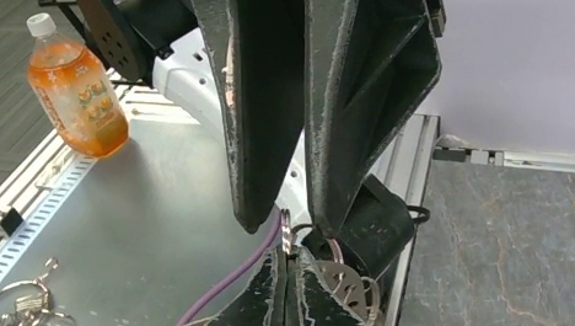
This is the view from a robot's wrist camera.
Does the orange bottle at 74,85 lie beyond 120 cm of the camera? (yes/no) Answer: No.
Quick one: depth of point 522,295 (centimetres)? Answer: 50.7 cm.
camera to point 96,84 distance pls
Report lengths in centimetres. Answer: 70.8 cm.
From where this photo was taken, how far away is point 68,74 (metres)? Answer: 0.683 m.
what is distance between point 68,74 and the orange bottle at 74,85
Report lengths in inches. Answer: 0.6 in.
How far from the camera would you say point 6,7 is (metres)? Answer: 3.350 m.
